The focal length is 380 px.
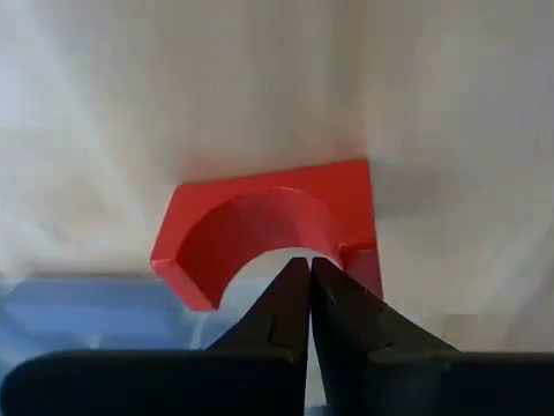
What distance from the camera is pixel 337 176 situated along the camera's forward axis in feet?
0.342

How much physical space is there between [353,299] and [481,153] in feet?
0.185

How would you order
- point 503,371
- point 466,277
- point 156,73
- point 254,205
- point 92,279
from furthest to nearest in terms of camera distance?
point 92,279 → point 466,277 → point 254,205 → point 156,73 → point 503,371

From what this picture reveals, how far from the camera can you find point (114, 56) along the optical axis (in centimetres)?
8.9

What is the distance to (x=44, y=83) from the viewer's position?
0.096 meters

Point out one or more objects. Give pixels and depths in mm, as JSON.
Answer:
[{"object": "curved cutout", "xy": [251, 220], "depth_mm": 117}]

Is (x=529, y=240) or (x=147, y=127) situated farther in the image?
(x=529, y=240)

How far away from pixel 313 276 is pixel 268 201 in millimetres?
30

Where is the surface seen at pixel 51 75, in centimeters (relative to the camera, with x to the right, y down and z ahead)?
(-5.7, -3.4, 9.4)

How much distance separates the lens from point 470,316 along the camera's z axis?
0.168 meters

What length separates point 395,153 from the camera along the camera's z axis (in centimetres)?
10.3

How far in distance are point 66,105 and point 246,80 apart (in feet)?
0.167

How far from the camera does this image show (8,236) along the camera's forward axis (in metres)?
0.153

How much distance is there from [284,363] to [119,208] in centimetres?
11.4

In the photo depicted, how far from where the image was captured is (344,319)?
7.0 centimetres

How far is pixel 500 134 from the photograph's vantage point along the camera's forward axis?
0.095 metres

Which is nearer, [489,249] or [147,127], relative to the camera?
[147,127]

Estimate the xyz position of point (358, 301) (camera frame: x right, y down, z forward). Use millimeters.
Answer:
(17, 19, 77)
